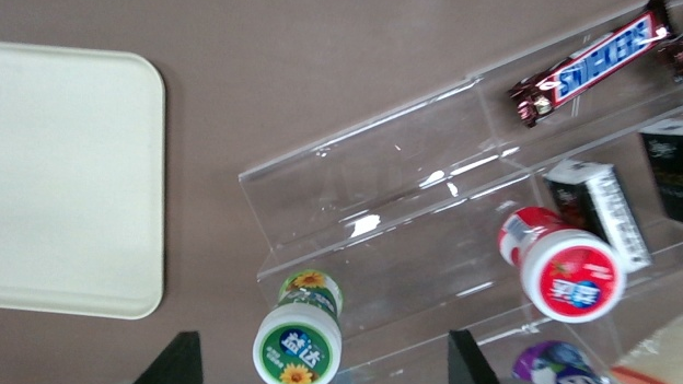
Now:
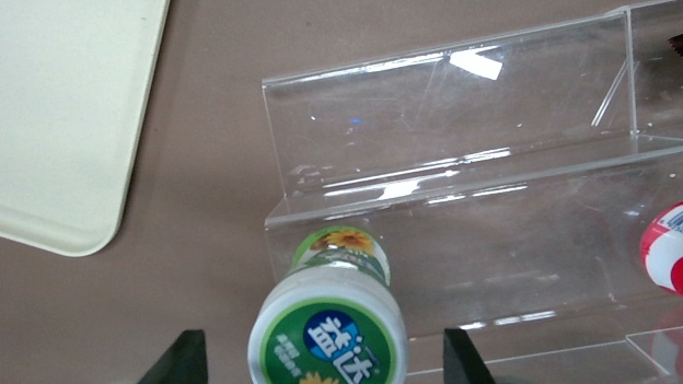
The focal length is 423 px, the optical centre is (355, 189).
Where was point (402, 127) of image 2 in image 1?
[340, 186]
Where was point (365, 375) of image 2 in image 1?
[317, 360]
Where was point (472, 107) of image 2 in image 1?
[385, 163]
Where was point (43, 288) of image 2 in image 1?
[119, 344]
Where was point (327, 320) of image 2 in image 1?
[290, 334]
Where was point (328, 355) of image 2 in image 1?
[295, 352]
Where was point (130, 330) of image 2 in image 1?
hidden
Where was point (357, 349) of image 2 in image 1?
[309, 347]
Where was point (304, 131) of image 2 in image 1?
[275, 202]
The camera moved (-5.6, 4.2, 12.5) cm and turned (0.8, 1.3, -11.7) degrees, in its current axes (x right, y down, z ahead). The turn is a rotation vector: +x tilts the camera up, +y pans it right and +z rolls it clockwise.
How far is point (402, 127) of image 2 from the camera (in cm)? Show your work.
Same point in image 1: (340, 186)
Lens distortion: small
Corrected for the turn = (340, 186) rotated by (-0.8, -1.3, 11.7) degrees = (331, 188)
Parallax in x = 331 − 402 = -71 px
Pixels from centre = 331 − 355 = -24 px
Depth = (focal length × move right − pixels from centre × move ahead) ÷ parallax = (423 × (-5.6) − (-24) × 12.5) ÷ (-71) = (-2368.8 − (-300)) ÷ (-71) = -2068.8 ÷ (-71) = 29.1 cm
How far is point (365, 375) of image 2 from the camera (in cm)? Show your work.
Same point in image 1: (317, 360)
Lens distortion: small
Corrected for the turn = (317, 360) rotated by (-0.8, -1.3, 11.7) degrees = (272, 355)
Parallax in x = 272 − 365 = -93 px
Pixels from centre = 272 − 355 = -83 px
Depth = (focal length × move right − pixels from centre × move ahead) ÷ parallax = (423 × (-5.6) − (-83) × 12.5) ÷ (-93) = (-2368.8 − (-1037.5)) ÷ (-93) = -1331.3 ÷ (-93) = 14.3 cm
